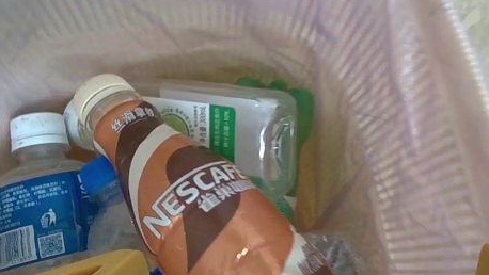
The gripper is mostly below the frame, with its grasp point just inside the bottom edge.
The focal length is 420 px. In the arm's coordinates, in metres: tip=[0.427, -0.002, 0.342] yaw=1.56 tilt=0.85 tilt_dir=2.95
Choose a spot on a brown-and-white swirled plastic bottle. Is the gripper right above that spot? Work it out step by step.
Brown-and-white swirled plastic bottle: pixel (208, 232)
Where the gripper would land: (267, 269)
Error right in the image ≈ -0.024 m
Error up in the image ≈ 0.014 m
Image right, in the arm's axes = (cos(yaw), sin(yaw)) = (cos(1.56), sin(1.56)) = (0.011, 1.000)
Image up, in the arm's axes = (-sin(yaw), cos(yaw)) = (-1.000, 0.011)
Move = error right × image right + error up × image up = -0.024 × (0.011, 1.000) + 0.014 × (-1.000, 0.011) = (-0.014, -0.024) m
Target = tip + move = (0.427, -0.002) + (-0.014, -0.024) = (0.413, -0.026) m
Distance to move = √((-0.014)² + (-0.024)²) = 0.028 m
Lined up (within 0.02 m)? 0.028 ≥ 0.02, so no
